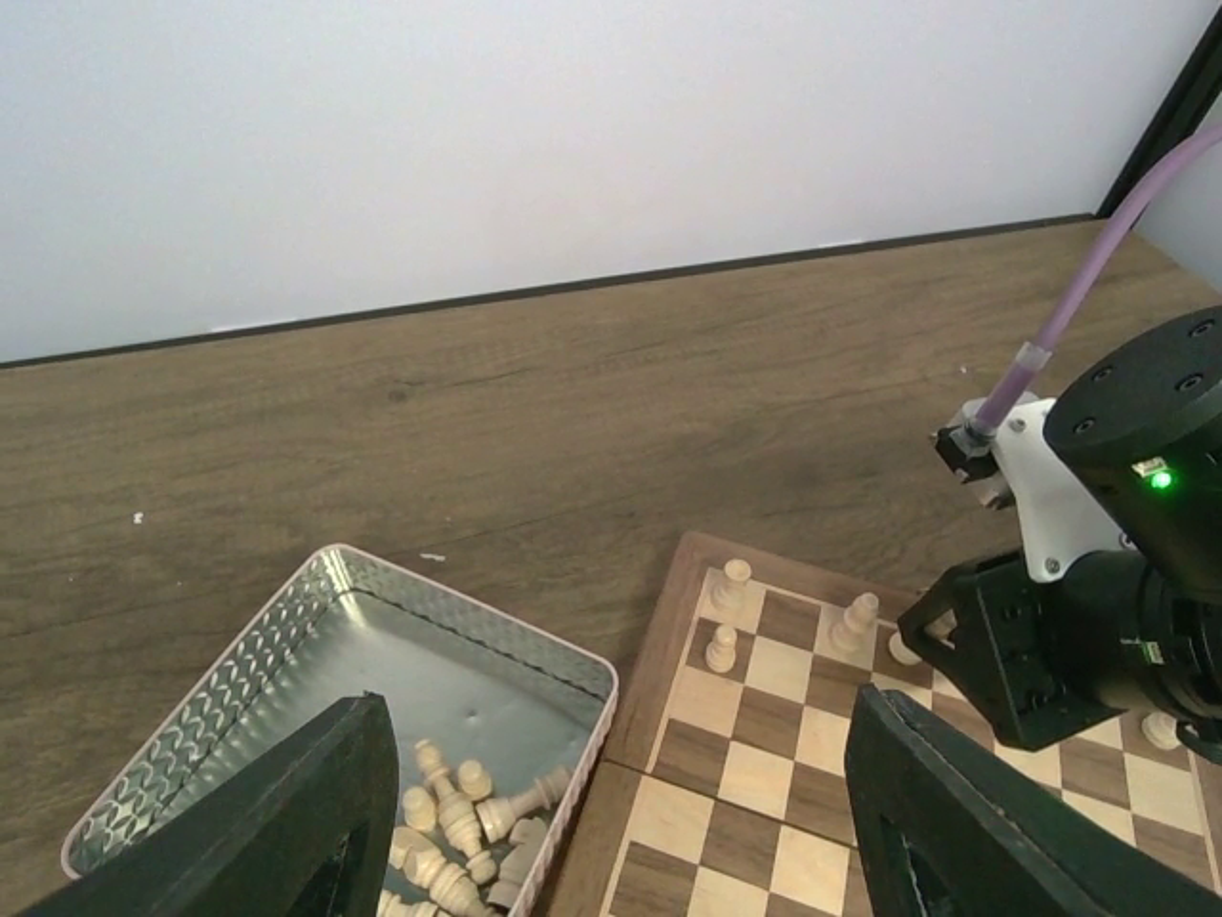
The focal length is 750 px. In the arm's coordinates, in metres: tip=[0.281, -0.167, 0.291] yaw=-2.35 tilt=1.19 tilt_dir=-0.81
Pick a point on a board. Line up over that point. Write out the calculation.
Board: at (718, 788)
Spot straight below the gripper: below the picture
Offset right in the picture ≈ 0.060 m
Offset up in the picture ≈ 0.086 m
Picture right, in the arm's axes = (cos(yaw), sin(yaw)) = (cos(-2.35), sin(-2.35)) = (-0.703, -0.711)
Picture up, in the arm's axes = (-sin(yaw), cos(yaw)) = (0.711, -0.703)
Move = offset right × picture right + offset up × picture up = 0.060 × (-0.703, -0.711) + 0.086 × (0.711, -0.703) = (0.019, -0.103) m
New position = tip + move = (0.281, -0.167) + (0.019, -0.103) = (0.300, -0.270) m
Distance to move = √(0.019² + (-0.103)²) = 0.105 m
Lined up to begin with (within 0.02 m)? 0.105 ≥ 0.02, so no
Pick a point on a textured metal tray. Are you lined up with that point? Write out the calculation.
Textured metal tray: at (506, 696)
Spot straight below the gripper: below the picture
Offset right in the picture ≈ -0.042 m
Offset up in the picture ≈ 0.137 m
Picture right, in the arm's axes = (cos(yaw), sin(yaw)) = (cos(-2.35), sin(-2.35)) = (-0.703, -0.711)
Picture up, in the arm's axes = (-sin(yaw), cos(yaw)) = (0.711, -0.703)
Move = offset right × picture right + offset up × picture up = -0.042 × (-0.703, -0.711) + 0.137 × (0.711, -0.703) = (0.127, -0.066) m
New position = tip + move = (0.281, -0.167) + (0.127, -0.066) = (0.408, -0.233) m
Distance to move = √(0.127² + (-0.066)²) = 0.143 m
Lined up (within 0.02 m)? 0.143 ≥ 0.02, so no
